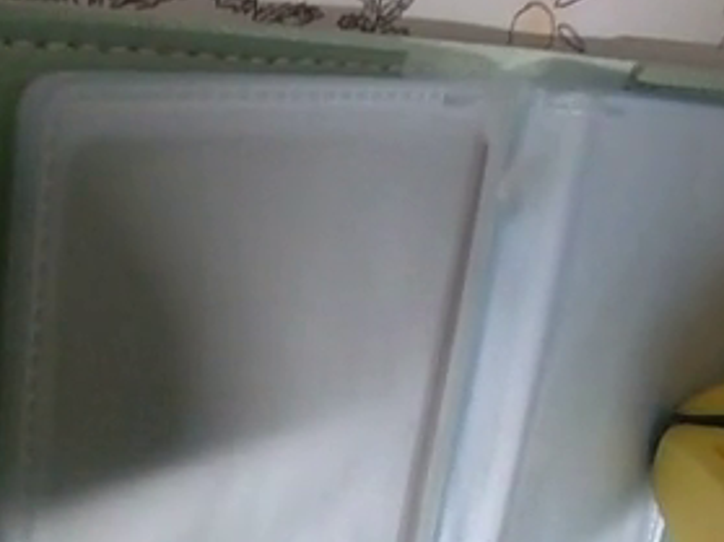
Checking: how far is the spot at [509, 296] from the spot at [374, 245]? (Unit: inches)

1.1 in

What is the Euclidean distance between the spot at [688, 289] and the spot at [349, 9]? (Unit: inches)

3.4 in

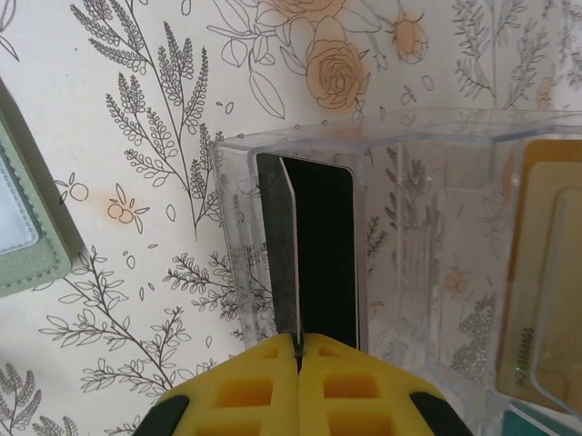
Checking: how far is the spot at [528, 100] from the spot at [166, 202]? (Unit: inches)

7.7 in

What is the Euclidean distance between the spot at [45, 180] and the spot at [147, 357]? (Unit: inches)

3.1 in

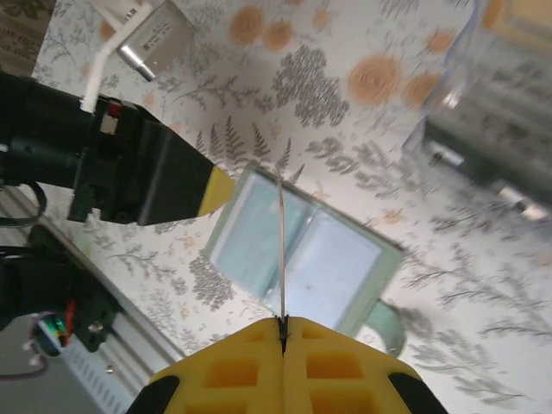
Checking: how far is the spot at [88, 222] from the spot at [422, 117]? (Unit: inches)

15.7 in

What is the Euclidean distance between the spot at [395, 283] and the spot at [131, 380]? (Unit: inches)

12.1 in

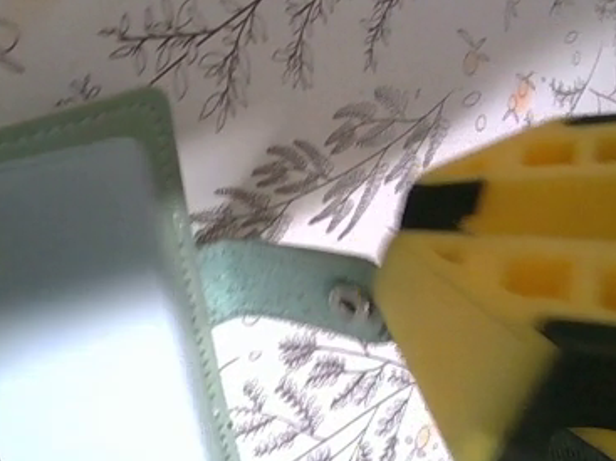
Checking: how far is the spot at [136, 215] from the spot at [546, 183]? (Unit: inches)

3.1 in

What is the Euclidean distance between the spot at [230, 255] and the spot at [388, 371]? (Unit: inches)

3.6 in

